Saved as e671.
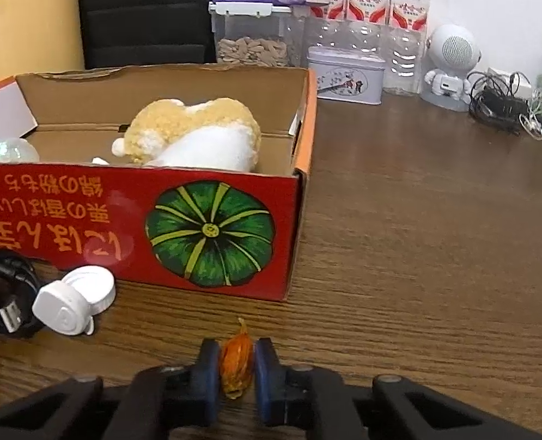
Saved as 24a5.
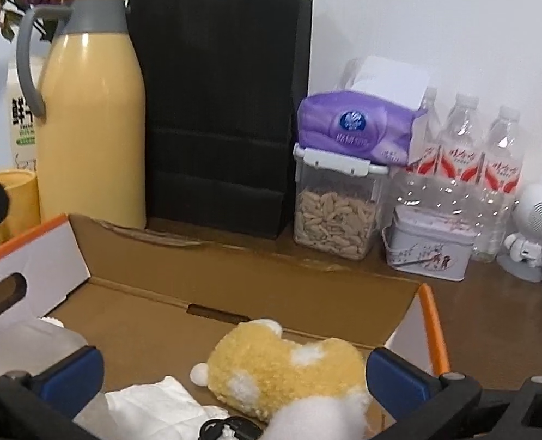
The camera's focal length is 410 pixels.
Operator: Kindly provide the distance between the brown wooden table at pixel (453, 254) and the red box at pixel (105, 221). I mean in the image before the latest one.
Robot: 0.211 m
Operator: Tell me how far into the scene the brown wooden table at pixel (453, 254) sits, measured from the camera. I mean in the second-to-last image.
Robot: 0.248 m
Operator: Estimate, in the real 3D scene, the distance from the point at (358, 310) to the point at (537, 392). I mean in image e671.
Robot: 0.106 m
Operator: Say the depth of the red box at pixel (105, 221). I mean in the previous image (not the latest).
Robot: 0.183 m
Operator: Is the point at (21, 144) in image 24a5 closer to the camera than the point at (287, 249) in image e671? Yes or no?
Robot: No
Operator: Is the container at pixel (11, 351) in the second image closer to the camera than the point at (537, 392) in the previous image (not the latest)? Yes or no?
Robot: No
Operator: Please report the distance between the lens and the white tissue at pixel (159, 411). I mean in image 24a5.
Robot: 0.221 m
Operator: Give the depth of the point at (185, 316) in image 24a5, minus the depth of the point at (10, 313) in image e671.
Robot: 0.184 m
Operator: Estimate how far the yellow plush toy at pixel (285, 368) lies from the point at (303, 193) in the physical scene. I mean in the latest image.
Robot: 0.296 m
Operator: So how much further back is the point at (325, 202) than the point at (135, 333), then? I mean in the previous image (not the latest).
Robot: 0.113 m
